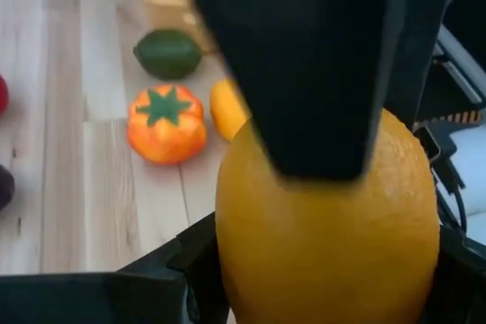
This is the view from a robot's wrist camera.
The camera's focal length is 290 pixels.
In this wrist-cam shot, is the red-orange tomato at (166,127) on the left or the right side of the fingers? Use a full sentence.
To reach the red-orange tomato at (166,127), the hand has to go left.
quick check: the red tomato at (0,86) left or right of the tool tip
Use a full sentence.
To grasp the red tomato at (0,86), the jaws have to slide left.
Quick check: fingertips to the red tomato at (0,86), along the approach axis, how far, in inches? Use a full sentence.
The forward distance from the fingertips along the gripper's axis to the red tomato at (0,86) is 7.4 in.
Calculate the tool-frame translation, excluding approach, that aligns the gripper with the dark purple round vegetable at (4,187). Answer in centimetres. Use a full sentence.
It's 24.1 cm to the left and 4.3 cm down in the gripper's frame.
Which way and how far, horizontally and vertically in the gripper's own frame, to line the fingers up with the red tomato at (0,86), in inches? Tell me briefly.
Move 11.1 in to the left and 1.2 in up.
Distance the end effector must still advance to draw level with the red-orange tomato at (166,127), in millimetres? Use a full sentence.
Counting only the direction the gripper points, the red-orange tomato at (166,127) is ahead of the jaw tips by 162 mm.
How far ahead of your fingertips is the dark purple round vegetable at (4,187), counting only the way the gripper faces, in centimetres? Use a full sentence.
Measured along the approach axis, the fingertips are short of the dark purple round vegetable at (4,187) by 12.0 cm.
